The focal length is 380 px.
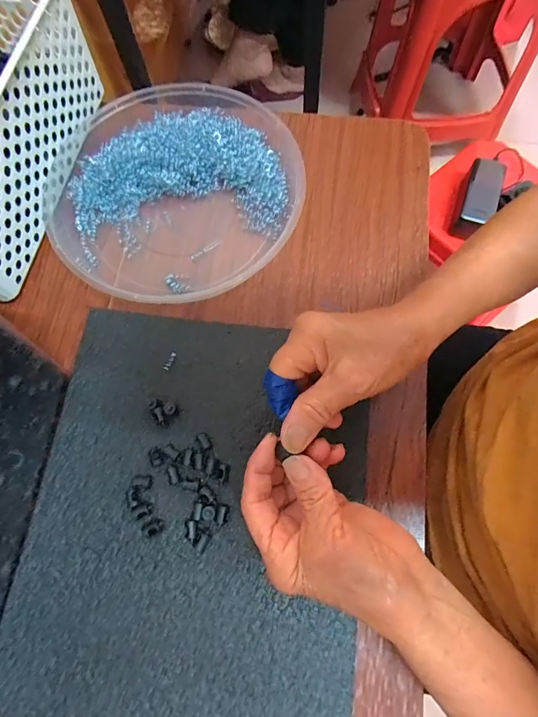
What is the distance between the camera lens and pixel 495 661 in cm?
21.7

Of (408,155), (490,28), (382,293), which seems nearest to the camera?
(382,293)

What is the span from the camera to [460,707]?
208 millimetres

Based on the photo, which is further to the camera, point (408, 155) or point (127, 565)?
point (408, 155)

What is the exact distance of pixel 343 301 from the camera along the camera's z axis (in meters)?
0.35

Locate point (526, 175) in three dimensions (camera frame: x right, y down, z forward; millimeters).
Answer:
(465, -330, 691)

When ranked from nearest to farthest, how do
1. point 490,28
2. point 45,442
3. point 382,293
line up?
point 45,442, point 382,293, point 490,28

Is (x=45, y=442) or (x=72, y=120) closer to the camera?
(x=45, y=442)

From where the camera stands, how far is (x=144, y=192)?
1.224 ft

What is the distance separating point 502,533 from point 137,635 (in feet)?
0.88

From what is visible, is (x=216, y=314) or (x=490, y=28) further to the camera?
(x=490, y=28)

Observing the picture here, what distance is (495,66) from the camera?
3.429 ft

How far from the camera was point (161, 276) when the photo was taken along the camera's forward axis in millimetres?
356

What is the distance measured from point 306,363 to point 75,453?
206mm

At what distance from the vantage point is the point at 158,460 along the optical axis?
0.29 meters

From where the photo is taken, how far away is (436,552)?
340mm

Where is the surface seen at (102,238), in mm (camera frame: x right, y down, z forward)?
(-161, -116, 372)

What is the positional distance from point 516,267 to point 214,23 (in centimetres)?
144.2

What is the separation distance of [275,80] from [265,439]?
116.3 centimetres

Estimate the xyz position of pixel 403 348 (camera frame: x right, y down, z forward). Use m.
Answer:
(0.079, -0.006, 0.226)

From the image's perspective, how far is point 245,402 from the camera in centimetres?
31.6

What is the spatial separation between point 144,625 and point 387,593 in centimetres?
17.6

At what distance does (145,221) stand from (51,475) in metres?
0.24
